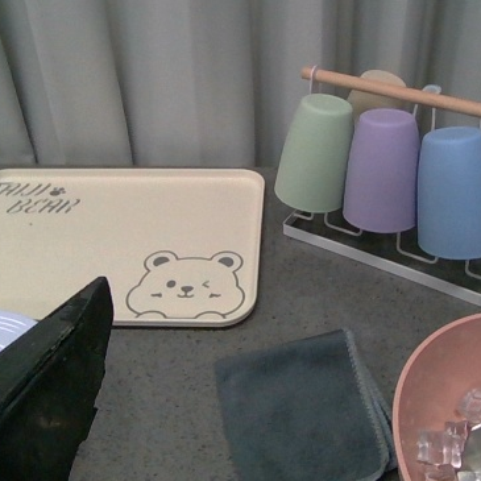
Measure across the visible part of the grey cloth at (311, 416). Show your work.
True span: about 12.3 cm
Edge pixels: (226, 438), (382, 399)
Apparent span = sqrt((382 - 226)^2 + (438 - 399)^2) = 161 px
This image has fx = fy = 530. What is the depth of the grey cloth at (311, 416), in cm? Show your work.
Depth = focal length * true span / apparent span = 530 * 12.3 / 161 = 40.5 cm
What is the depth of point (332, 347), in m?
0.448
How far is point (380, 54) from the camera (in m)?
0.681
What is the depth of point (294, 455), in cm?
37.2
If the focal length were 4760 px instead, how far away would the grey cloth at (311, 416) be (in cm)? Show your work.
Depth = focal length * true span / apparent span = 4760 * 12.3 / 161 = 363.7 cm
